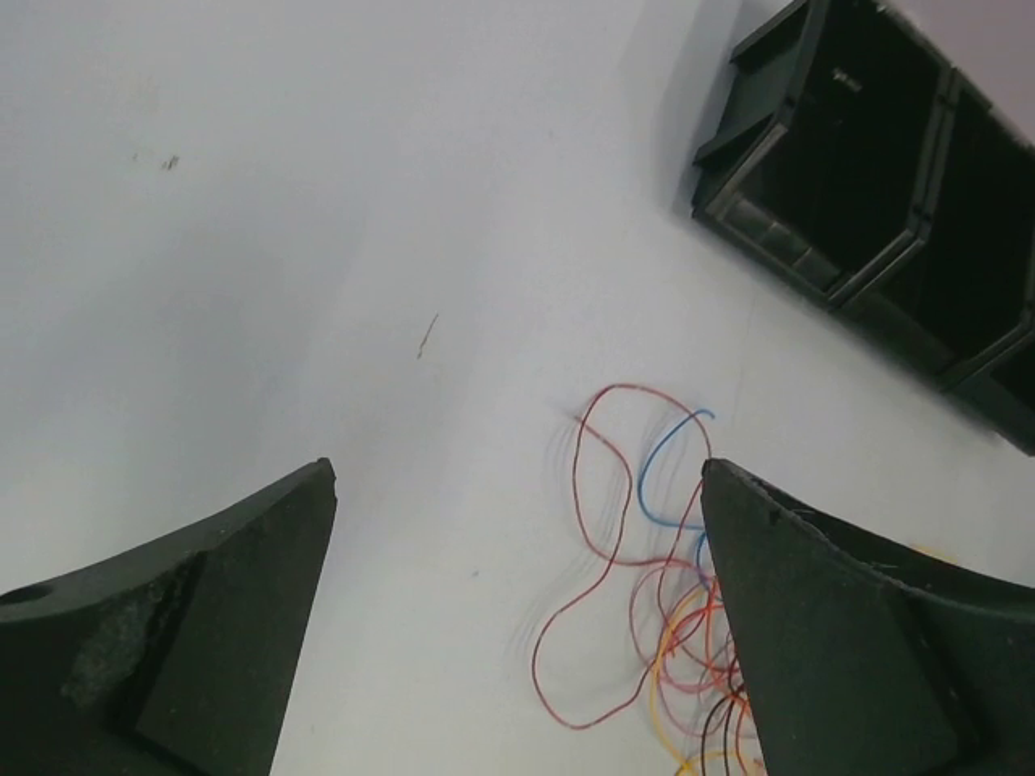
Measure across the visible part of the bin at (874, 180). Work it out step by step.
Actual span ≈ 13.4 cm
Edges: (726, 109), (928, 182)
Span in pixels = √((928 - 726)² + (182 - 109)²) = 215 px
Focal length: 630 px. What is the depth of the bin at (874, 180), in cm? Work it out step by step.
Distance from the camera = focal length × actual span / span in pixels = 630 × 13.4 / 215 = 39.3 cm
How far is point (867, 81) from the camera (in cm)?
44.4
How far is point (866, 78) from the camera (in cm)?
44.2
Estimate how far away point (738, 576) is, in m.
0.123
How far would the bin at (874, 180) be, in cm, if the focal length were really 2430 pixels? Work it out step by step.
Distance from the camera = focal length × actual span / span in pixels = 2430 × 13.4 / 215 = 151.5 cm
